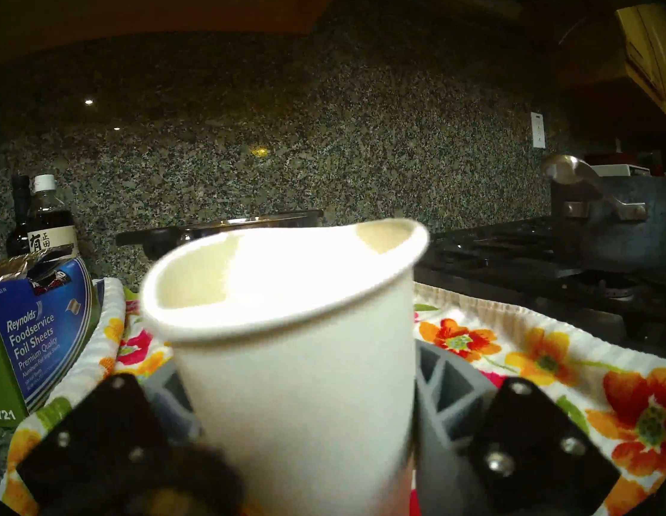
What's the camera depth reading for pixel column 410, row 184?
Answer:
67.1 centimeters
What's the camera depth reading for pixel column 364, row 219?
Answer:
63.3 centimeters
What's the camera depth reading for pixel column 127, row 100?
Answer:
42.1 centimeters
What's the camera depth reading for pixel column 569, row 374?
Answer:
15.3 centimeters
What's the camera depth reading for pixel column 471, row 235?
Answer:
57.7 centimeters
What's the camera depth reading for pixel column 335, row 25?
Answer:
54.5 centimeters
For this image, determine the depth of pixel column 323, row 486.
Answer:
6.6 centimeters
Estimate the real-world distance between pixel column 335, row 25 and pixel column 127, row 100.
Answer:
43.4 centimeters
